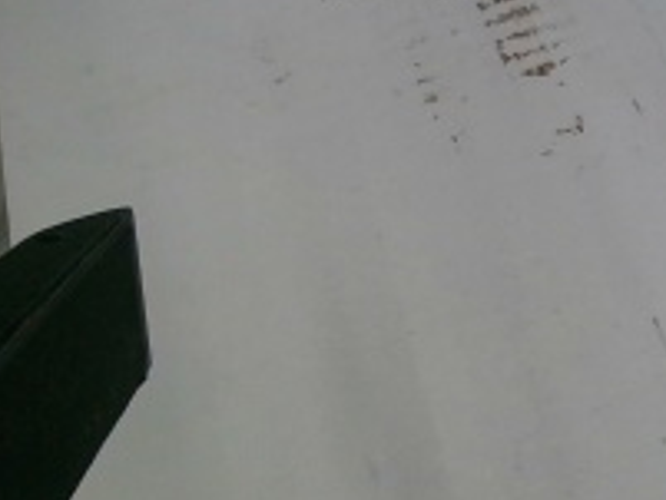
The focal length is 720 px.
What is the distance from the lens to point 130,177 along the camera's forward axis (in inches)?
12.20

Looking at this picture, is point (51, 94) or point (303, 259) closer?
point (303, 259)

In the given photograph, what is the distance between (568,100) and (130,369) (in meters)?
0.272

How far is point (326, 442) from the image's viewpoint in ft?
0.879

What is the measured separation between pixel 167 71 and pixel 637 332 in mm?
231

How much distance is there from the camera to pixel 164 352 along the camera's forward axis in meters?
0.283

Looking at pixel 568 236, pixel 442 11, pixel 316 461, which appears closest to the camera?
pixel 316 461

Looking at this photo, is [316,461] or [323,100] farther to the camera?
[323,100]

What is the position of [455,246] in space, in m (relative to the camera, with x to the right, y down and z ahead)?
(0.051, -0.002, 0.293)

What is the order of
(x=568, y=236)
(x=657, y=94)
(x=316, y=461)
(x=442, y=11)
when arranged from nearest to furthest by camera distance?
(x=316, y=461) → (x=568, y=236) → (x=657, y=94) → (x=442, y=11)

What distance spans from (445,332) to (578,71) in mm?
141

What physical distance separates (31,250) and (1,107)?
0.269m

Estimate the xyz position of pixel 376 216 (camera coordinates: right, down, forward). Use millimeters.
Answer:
(18, -14, 299)

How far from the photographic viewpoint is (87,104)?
32.4 cm

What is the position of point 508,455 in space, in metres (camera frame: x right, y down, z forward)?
(0.064, 0.075, 0.263)

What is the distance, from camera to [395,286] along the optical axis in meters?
0.288

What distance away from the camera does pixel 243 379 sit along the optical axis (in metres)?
0.277

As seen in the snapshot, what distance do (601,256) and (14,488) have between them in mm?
259

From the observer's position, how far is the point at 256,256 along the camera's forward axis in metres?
0.295

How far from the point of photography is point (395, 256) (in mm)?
292

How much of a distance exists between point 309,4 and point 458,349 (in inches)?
7.01

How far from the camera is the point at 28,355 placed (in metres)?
0.073
